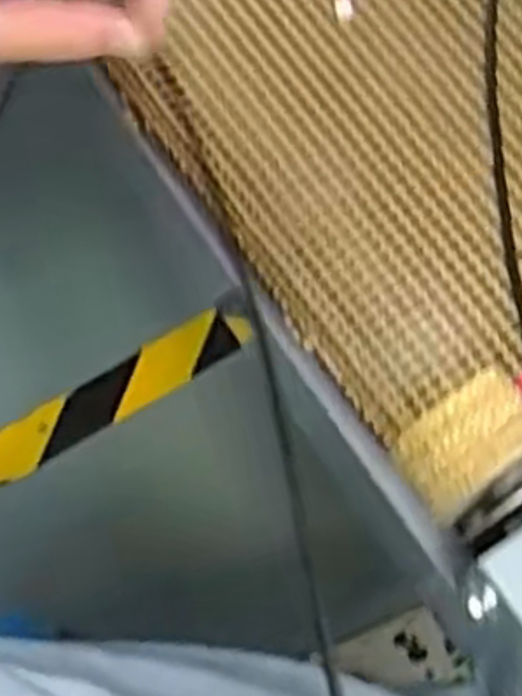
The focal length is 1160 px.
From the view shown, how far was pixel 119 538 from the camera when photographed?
1.011 m

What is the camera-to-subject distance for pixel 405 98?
1.311 feet

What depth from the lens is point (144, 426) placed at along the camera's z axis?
1005 millimetres

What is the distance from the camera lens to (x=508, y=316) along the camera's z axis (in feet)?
1.229

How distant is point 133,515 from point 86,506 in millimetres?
41

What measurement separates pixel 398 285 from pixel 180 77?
0.109 metres

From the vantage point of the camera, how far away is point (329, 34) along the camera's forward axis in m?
0.407

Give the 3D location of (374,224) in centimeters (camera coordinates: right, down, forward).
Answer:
(3.8, -4.2, 38.8)

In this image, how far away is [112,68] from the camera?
1.364ft

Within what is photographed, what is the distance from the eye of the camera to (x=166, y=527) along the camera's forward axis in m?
1.009

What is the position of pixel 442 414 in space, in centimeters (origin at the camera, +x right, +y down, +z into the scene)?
(5.8, 2.1, 36.9)

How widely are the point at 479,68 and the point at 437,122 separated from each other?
0.027m

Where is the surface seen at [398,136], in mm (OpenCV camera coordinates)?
(47, -72, 395)

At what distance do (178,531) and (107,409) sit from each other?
0.400 feet

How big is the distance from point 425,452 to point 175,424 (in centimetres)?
64.7

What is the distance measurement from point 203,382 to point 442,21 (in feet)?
2.032

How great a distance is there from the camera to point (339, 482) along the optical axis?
3.281 ft

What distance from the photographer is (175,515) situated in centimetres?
100.9
